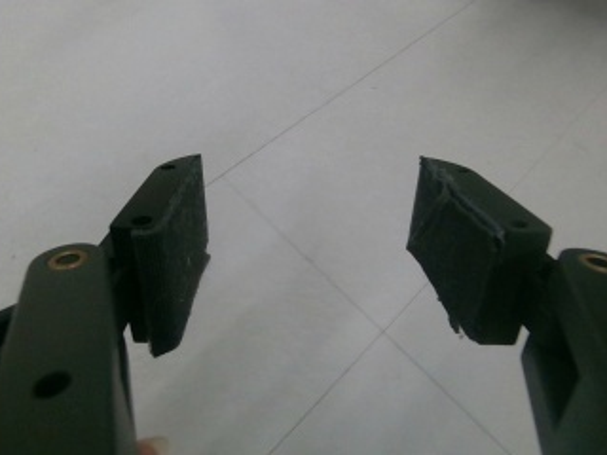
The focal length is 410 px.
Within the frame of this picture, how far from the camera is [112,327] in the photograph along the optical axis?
0.060 metres

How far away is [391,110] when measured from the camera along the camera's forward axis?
205mm

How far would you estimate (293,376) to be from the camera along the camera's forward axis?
0.139 m

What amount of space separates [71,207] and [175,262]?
10.2 centimetres

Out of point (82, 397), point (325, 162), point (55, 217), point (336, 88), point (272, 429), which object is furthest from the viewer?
point (336, 88)

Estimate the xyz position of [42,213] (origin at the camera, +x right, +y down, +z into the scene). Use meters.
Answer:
(-0.103, -0.006, 0.156)

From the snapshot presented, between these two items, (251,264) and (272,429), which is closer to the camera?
(272,429)

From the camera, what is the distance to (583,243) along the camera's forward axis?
7.09 inches

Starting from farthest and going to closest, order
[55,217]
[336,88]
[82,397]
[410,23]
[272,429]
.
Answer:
[410,23]
[336,88]
[55,217]
[272,429]
[82,397]

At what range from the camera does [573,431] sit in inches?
2.35

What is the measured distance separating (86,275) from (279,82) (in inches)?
6.32

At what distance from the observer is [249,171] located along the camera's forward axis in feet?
0.580

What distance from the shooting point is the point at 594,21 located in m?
0.261

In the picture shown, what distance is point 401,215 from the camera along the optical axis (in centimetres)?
17.6

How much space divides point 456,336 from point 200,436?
0.096 m

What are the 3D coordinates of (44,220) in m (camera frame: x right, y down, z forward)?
(-0.101, -0.003, 0.154)

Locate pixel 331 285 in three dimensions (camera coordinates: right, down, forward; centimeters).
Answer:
(1.0, 2.2, 15.7)

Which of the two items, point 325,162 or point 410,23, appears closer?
point 325,162

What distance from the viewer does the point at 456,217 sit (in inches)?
3.59

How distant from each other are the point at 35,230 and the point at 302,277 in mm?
105

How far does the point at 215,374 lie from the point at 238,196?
0.071m

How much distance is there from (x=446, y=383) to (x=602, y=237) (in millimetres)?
101
